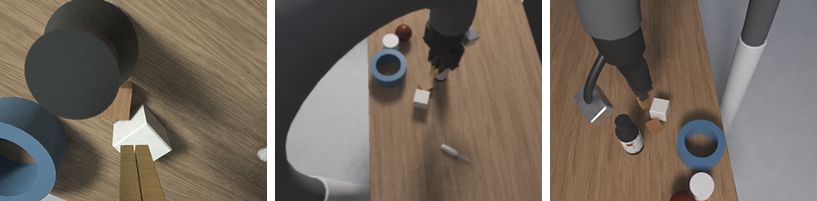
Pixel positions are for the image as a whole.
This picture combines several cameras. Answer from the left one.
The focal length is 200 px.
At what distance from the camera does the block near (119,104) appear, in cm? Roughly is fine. 19 centimeters.
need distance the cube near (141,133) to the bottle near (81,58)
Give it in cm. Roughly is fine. 14 centimeters.
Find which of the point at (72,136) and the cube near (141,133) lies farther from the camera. The point at (72,136).
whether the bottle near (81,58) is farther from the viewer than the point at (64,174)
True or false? False.
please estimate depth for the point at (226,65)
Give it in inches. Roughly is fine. 8 inches.
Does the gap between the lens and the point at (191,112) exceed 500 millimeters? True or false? False.
